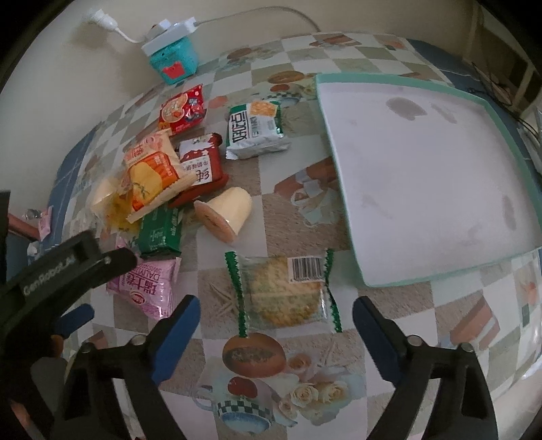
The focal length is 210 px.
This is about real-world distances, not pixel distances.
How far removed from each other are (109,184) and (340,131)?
0.916ft

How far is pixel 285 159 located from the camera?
19.1 cm

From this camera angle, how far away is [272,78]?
0.238m

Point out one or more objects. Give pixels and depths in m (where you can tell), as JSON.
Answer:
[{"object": "white-and-green packet", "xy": [256, 130], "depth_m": 0.177}, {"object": "clear cookie packet", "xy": [283, 293]}, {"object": "pudding cup", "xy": [225, 213], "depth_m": 0.145}, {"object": "white tray", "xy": [423, 162], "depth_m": 0.158}, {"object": "desk", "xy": [271, 217], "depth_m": 0.177}, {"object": "dark red packet", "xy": [203, 162], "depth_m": 0.177}]

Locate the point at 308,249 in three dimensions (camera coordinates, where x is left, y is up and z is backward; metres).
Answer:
(-0.027, -0.009, -0.163)

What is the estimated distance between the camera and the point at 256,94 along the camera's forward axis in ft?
0.759

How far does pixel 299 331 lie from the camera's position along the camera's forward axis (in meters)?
0.146

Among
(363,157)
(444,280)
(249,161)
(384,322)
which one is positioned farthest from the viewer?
(249,161)

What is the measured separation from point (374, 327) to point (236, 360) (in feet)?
0.396

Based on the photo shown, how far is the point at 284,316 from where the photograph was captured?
0.435 feet

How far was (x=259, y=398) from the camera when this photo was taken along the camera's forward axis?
0.436 ft

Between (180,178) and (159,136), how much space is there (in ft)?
0.224

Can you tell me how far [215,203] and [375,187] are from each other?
0.437 ft

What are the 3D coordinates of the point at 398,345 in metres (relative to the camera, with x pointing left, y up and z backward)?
(-0.047, -0.040, -0.061)

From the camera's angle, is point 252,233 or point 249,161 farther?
point 249,161

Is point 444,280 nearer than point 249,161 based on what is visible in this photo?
Yes

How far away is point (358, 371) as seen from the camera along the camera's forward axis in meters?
0.126

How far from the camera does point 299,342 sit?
0.144 m
